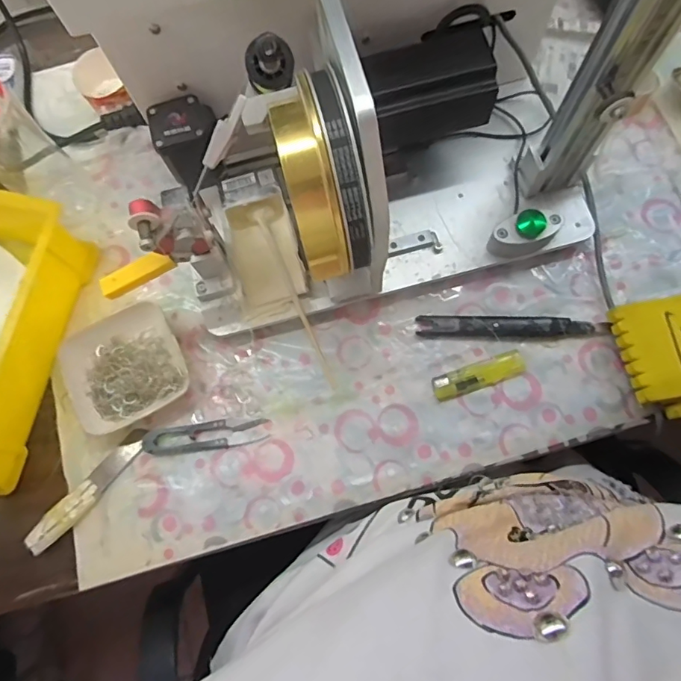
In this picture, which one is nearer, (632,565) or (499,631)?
(499,631)

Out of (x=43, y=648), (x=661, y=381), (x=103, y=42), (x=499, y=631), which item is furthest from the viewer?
(x=43, y=648)

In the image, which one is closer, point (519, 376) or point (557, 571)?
point (557, 571)

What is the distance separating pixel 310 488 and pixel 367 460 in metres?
0.05

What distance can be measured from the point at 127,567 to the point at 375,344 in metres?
0.27

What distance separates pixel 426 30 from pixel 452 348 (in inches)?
10.00

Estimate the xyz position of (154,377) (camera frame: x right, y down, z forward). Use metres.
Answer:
(-0.158, 0.031, 0.415)

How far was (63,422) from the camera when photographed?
1.378 feet

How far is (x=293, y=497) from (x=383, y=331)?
0.518 feet

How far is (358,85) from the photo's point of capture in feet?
0.81

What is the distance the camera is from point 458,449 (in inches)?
15.67

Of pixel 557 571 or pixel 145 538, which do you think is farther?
pixel 145 538

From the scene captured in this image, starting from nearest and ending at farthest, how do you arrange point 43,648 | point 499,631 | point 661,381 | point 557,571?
point 499,631
point 557,571
point 661,381
point 43,648

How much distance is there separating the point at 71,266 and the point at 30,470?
7.03 inches

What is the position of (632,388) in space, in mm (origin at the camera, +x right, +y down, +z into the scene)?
(236, 39, 393)

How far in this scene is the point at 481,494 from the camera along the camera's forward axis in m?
0.35

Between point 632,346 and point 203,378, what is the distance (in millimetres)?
353

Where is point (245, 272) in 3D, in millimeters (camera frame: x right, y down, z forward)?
(-82, -59, 422)

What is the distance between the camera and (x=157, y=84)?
366 millimetres

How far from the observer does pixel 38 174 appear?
485 mm

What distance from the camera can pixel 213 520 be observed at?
0.39 m

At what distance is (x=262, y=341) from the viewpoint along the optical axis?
0.43 m

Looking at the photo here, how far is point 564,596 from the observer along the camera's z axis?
0.697ft
